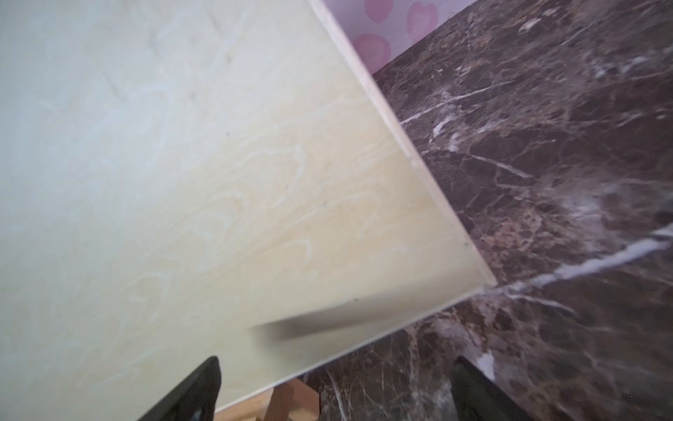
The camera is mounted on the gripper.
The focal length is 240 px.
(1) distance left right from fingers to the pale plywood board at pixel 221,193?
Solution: Should be 4.2 centimetres left.
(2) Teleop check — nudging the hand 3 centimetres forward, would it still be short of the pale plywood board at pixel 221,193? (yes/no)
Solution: No
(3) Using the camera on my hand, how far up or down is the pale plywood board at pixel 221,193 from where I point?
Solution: Looks like 5.5 centimetres up.
